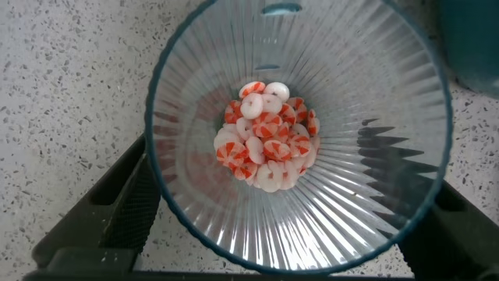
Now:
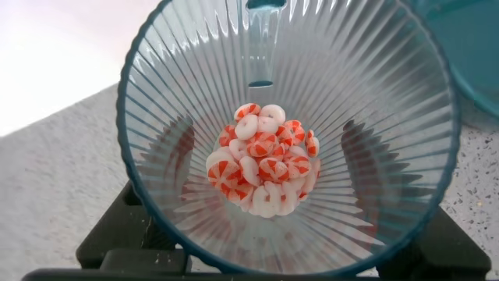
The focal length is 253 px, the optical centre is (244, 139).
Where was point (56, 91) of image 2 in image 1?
out of view
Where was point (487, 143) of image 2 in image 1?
[467, 105]
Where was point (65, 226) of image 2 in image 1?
out of view
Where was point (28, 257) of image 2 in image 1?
out of view
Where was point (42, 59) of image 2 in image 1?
out of view
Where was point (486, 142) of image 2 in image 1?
[466, 104]
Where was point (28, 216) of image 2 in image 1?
out of view
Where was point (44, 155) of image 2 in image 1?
out of view
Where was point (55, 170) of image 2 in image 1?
out of view
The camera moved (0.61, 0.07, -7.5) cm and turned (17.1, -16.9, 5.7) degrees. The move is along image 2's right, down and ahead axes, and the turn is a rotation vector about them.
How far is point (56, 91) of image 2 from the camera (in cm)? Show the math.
Match in image 1: out of view, so can't triangulate
Depth ≈ 34.1 cm
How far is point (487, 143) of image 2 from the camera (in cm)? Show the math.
Match in image 1: (467, 105)
Lens distortion: small
Without the rotation = (467, 105) rotated by (-17.1, 16.9, -5.7) degrees = (645, 147)
Shift in x = 645 - 487 = 158 px
Pixels from centre = 645 - 244 = 401 px
Depth = (focal length × move right - pixels from centre × move ahead) / shift = (253 × 0.61 - 401 × (-7.5)) / 158 = (154.33 - (-3007.5)) / 158 = 3161.83 / 158 = 20.0 cm
